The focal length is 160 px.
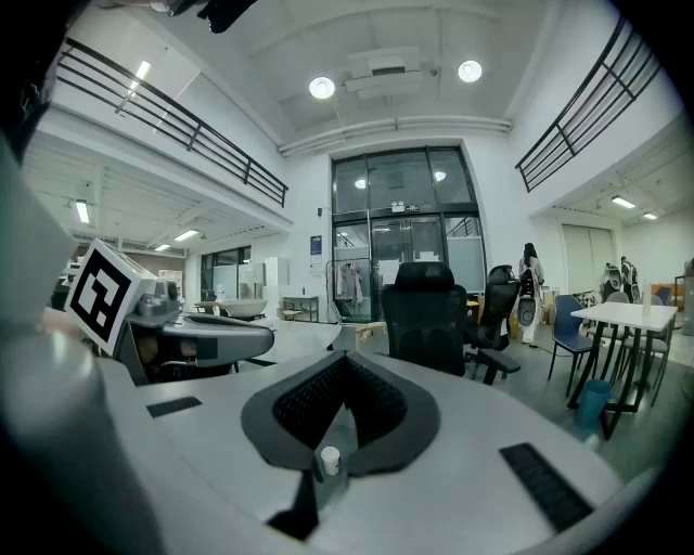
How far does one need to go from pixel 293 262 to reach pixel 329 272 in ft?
3.05

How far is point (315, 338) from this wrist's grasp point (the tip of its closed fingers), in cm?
81.9

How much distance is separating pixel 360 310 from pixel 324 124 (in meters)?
4.95

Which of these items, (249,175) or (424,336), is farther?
(249,175)

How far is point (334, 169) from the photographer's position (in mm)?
4015

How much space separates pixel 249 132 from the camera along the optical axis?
8.730ft

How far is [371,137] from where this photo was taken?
340.2 centimetres

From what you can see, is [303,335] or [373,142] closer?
[303,335]

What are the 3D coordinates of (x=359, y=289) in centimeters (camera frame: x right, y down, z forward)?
(23.3, 31.0, 306.3)

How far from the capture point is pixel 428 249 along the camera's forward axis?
3.22 metres

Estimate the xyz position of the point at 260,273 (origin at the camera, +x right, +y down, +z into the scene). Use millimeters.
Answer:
(-2016, 4, 3573)

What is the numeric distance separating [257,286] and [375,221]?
310.7 cm

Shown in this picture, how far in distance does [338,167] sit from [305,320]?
3.99 metres

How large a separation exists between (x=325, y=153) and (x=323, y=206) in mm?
1608

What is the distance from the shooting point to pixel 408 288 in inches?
35.21

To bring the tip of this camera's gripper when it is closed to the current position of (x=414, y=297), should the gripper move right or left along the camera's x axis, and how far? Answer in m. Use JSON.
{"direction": "right", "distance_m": 0.382}

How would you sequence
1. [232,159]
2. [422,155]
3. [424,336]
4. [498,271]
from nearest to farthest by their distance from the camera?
[424,336] < [498,271] < [232,159] < [422,155]

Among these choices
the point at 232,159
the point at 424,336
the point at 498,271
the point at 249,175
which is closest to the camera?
the point at 424,336

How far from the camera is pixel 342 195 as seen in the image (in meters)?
3.91

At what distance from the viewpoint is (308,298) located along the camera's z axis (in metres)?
3.35

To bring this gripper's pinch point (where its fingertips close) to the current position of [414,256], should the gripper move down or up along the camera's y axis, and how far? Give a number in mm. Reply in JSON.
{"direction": "up", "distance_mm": 416}

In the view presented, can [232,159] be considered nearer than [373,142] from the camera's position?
Yes

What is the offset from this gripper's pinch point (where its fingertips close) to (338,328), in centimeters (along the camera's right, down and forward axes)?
(-4.7, 31.4, 94.3)

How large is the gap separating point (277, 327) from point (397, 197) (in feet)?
12.02

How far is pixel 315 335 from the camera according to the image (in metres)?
0.91

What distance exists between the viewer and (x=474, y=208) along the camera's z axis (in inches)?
114.12

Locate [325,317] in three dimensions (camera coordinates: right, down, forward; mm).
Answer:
(-468, 960, 3524)
